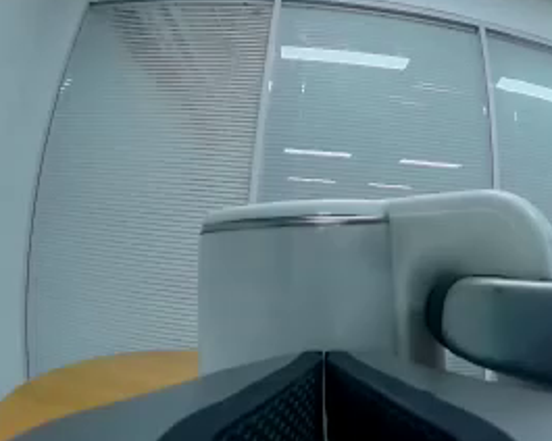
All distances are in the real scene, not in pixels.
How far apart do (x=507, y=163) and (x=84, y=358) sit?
7.186 ft

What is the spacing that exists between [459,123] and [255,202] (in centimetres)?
104.1

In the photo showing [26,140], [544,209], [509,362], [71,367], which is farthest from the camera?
[26,140]

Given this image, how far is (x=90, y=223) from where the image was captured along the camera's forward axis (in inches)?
52.83

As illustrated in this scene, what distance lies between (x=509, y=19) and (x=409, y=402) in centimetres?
224.4

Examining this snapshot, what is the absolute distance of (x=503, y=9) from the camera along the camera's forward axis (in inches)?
53.69

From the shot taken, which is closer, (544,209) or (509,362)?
(509,362)

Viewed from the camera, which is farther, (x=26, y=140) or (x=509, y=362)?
(x=26, y=140)

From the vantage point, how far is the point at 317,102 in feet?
4.432

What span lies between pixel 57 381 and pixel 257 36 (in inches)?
62.35

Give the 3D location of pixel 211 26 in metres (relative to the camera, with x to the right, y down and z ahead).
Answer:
(-0.349, -0.981, 1.429)

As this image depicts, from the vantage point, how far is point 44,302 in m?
1.314

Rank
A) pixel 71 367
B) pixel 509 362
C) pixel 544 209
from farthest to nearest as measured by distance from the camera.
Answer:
pixel 544 209 → pixel 71 367 → pixel 509 362

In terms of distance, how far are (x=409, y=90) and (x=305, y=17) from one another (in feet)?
2.139

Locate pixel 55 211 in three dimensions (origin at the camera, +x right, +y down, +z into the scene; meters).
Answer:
(-1.045, -0.032, 1.357)

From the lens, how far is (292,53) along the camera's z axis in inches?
54.62

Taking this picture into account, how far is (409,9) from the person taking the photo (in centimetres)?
136.9

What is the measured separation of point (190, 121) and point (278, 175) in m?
0.476

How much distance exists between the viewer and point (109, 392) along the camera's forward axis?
74.1cm

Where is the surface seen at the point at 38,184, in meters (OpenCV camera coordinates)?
(-1.170, -0.162, 1.376)

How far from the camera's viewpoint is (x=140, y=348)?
4.161 ft

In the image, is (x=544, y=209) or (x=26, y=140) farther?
(x=26, y=140)

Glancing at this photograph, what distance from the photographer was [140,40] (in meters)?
1.438
